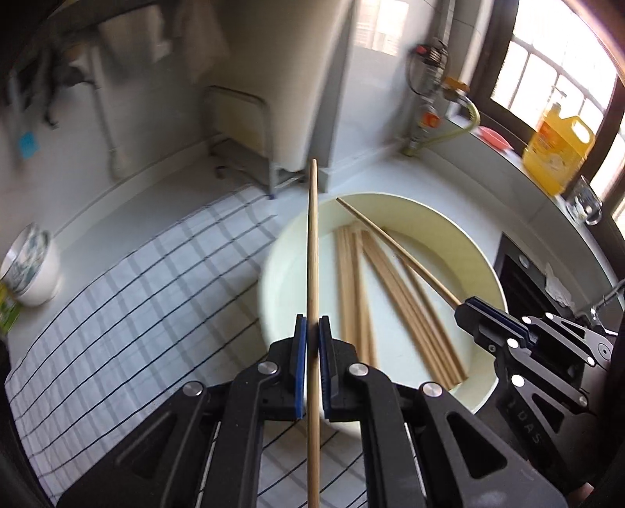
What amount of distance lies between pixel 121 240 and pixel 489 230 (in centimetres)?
73.0

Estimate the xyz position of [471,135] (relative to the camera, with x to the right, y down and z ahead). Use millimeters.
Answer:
(370, -296, 407)

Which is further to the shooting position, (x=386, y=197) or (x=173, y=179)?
(x=173, y=179)

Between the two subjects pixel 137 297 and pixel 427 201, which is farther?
pixel 427 201

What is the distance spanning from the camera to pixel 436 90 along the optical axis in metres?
0.36

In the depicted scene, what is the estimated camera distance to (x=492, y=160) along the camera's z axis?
402 mm

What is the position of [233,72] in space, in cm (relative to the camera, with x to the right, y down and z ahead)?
(-12.3, -29.8, 27.4)

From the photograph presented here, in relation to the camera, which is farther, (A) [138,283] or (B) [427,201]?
(B) [427,201]

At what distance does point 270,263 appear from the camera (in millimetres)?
223

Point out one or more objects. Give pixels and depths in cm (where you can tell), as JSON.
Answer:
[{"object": "white bench", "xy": [461, 186], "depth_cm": 49.5}, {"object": "yellow jug", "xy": [558, 153]}, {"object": "cream oval dish", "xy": [280, 282]}, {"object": "checked cloth", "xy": [129, 296], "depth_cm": 26.0}, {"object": "pale chopstick", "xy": [312, 250], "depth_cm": 14.5}]

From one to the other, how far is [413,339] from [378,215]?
174mm

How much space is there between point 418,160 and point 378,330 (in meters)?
0.48

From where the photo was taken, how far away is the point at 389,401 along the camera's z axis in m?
0.06

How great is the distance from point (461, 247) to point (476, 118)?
0.32 meters

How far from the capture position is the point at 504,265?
0.40m

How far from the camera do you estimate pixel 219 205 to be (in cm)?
33.0

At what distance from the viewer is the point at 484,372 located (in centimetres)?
19.9

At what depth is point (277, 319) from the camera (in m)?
0.25
